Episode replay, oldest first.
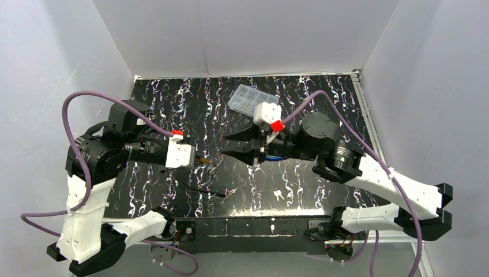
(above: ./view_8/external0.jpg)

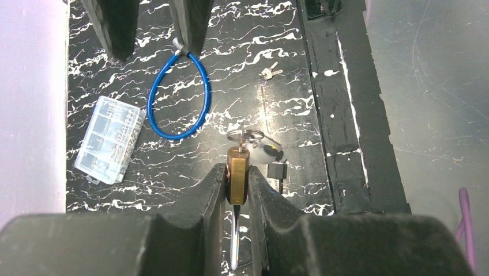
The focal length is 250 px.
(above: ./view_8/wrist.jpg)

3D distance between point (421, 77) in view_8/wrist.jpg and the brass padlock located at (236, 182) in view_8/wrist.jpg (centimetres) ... 48.6
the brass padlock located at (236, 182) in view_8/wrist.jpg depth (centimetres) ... 12.8
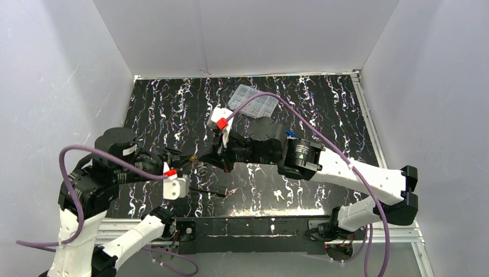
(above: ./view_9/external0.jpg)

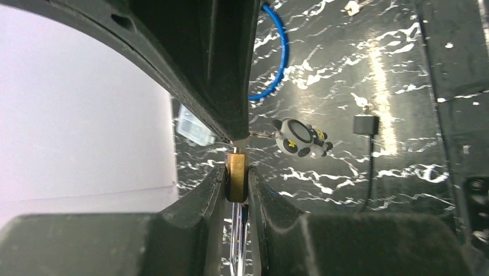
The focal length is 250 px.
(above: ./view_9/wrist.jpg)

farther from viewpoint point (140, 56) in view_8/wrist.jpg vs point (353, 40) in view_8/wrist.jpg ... point (140, 56) in view_8/wrist.jpg
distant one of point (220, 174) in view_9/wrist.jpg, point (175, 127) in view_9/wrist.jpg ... point (175, 127) in view_9/wrist.jpg
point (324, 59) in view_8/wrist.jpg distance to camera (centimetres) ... 51.7
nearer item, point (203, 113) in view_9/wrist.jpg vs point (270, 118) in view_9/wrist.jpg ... point (203, 113) in view_9/wrist.jpg
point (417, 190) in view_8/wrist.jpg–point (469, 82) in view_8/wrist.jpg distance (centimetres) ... 20.8
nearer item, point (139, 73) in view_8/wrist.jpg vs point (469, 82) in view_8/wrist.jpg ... point (469, 82) in view_8/wrist.jpg
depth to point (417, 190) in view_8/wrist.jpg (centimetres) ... 42.8
